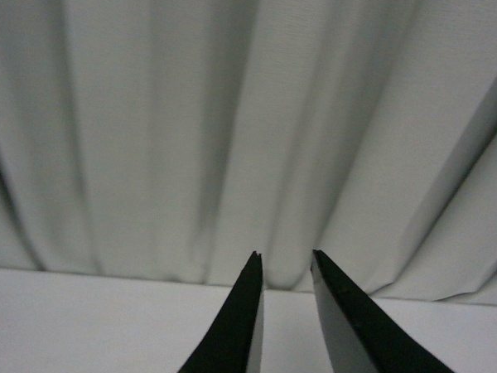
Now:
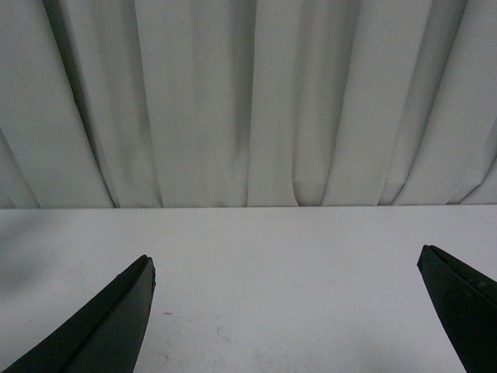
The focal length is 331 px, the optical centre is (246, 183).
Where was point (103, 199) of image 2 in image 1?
[23, 260]
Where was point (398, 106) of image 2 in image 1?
[408, 215]
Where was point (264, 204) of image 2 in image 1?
[227, 283]
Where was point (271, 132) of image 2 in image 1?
[245, 220]
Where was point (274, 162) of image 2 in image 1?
[245, 249]
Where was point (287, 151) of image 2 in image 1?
[262, 241]
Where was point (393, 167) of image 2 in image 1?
[384, 266]
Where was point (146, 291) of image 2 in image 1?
on the gripper
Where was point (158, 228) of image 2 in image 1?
[89, 310]
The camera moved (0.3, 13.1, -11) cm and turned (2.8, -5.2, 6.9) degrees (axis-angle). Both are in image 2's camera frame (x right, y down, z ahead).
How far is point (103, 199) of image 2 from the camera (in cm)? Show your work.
Same point in image 1: (23, 260)
Lens distortion: small
With the camera's turn undone = (23, 260) rotated by (-2.8, 5.2, -6.9) degrees = (73, 296)
Parallax in y = 296 - 199 = 97 px
Pixels from centre = 296 - 183 = 113 px
Depth = (focal length · move down - pixels from centre · move ahead) / parallax = (331 · 13.1 - 113 · (-11)) / 97 = (4336.1 - (-1243)) / 97 = 5579.1 / 97 = 57.5 cm
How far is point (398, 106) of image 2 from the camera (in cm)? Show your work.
Same point in image 1: (408, 215)
Lens distortion: small
With the camera's turn undone = (408, 215) rotated by (-2.8, 5.2, -6.9) degrees = (452, 211)
Parallax in y = 211 - 106 = 105 px
Pixels from centre = 211 - 183 = 28 px
Depth = (focal length · move down - pixels from centre · move ahead) / parallax = (331 · 13.1 - 28 · (-11)) / 105 = (4336.1 - (-308)) / 105 = 4644.1 / 105 = 44.2 cm
